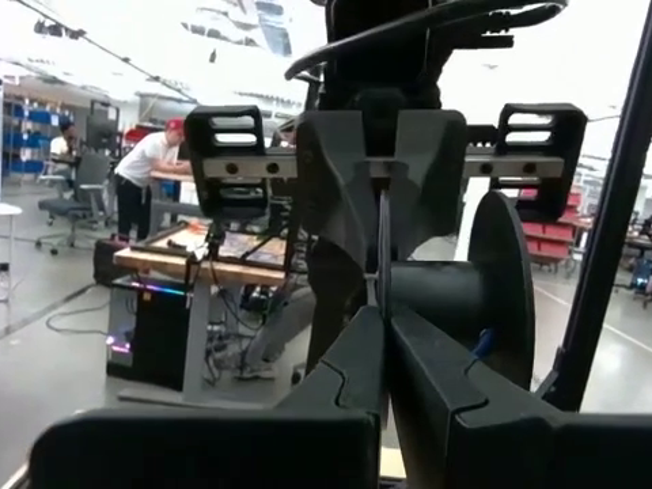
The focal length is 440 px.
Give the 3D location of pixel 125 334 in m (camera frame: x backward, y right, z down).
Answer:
(-2.324, -1.046, 0.473)

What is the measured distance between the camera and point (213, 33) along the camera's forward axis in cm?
494.9

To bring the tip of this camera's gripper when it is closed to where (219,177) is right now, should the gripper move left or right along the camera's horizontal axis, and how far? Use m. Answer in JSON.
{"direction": "left", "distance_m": 0.066}

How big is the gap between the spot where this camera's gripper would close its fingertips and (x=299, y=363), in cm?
278.3

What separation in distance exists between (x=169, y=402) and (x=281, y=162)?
2.246 metres

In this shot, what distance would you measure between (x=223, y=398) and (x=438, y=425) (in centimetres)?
239.1

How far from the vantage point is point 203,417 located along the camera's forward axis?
3.6cm

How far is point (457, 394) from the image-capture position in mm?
62

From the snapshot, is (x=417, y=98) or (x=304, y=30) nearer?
(x=417, y=98)

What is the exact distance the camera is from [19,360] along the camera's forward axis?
2351 mm

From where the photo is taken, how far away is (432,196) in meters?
0.178

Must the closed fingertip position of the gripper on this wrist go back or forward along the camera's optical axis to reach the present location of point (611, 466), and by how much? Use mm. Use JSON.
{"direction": "back", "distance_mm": 75}

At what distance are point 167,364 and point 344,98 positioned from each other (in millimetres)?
2318

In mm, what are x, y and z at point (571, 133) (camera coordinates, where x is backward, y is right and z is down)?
(-194, 110, -50)

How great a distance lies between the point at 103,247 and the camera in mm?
3558

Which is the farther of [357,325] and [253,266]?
[253,266]

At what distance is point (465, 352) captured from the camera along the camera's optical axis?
0.249 feet

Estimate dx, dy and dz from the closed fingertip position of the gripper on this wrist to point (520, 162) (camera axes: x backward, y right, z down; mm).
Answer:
(-90, 76, -58)

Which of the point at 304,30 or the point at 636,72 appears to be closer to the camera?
the point at 636,72

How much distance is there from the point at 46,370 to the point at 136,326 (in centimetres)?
51.9

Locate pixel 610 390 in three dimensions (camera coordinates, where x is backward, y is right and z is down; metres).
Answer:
(-3.065, 2.052, 1.053)

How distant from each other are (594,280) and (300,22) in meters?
4.667

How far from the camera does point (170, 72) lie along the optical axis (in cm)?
503.1

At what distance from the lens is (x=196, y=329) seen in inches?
85.30

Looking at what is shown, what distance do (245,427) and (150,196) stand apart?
443.6cm

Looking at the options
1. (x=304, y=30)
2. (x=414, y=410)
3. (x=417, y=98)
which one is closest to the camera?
(x=414, y=410)

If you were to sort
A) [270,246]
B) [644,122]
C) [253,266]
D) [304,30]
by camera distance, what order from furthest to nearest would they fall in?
[304,30] → [270,246] → [253,266] → [644,122]
